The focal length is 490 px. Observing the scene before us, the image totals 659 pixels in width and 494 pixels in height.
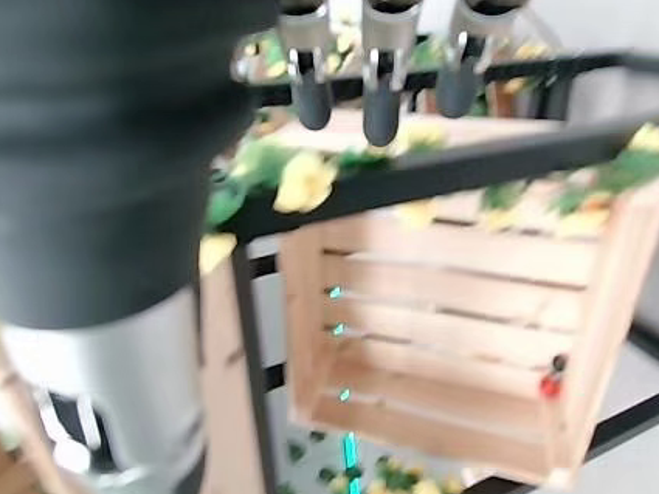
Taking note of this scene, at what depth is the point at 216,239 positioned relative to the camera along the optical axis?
0.909ft

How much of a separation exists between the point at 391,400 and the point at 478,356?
15.7cm

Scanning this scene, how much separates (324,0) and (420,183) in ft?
0.739

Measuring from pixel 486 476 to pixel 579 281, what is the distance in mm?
304

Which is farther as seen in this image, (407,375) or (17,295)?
(407,375)

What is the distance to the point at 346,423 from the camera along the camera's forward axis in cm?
76.7

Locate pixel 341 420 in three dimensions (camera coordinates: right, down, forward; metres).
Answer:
(0.018, 0.274, 0.774)

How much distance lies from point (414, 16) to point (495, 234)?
23.33 inches

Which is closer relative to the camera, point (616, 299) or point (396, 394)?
point (616, 299)

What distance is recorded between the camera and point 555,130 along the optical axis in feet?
1.384

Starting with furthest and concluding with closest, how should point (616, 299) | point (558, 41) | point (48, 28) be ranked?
point (558, 41) > point (616, 299) > point (48, 28)

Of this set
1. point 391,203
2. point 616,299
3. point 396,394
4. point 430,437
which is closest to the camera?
point 391,203

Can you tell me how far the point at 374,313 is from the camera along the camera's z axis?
2.711 feet

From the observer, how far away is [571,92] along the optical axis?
1016 millimetres

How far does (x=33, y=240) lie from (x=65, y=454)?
37 mm

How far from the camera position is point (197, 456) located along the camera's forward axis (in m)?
0.087

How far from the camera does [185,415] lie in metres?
0.081

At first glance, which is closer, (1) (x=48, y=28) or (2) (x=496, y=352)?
(1) (x=48, y=28)

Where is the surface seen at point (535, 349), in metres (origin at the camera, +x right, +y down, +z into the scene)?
(0.313, 0.156, 0.762)

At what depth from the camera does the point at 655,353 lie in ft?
3.313

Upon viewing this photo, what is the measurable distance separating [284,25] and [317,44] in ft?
0.044

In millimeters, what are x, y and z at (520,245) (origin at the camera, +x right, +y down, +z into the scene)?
(265, -2, 696)

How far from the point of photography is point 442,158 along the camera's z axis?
1.177 ft
